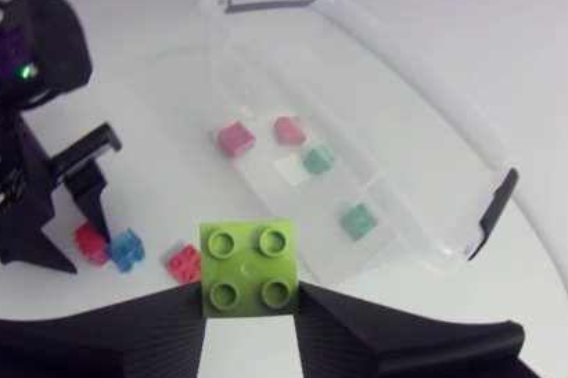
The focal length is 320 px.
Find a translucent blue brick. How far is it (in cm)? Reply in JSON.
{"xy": [126, 248], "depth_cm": 25.8}
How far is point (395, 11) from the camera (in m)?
0.500
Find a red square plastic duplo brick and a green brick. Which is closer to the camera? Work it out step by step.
Red square plastic duplo brick: pixel (182, 265), depth ≈ 27.2 cm
Green brick: pixel (247, 248), depth ≈ 9.8 cm
Depths: 9.8 < 27.2
Answer: green brick
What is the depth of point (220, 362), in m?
0.255
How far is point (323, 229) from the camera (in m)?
0.264
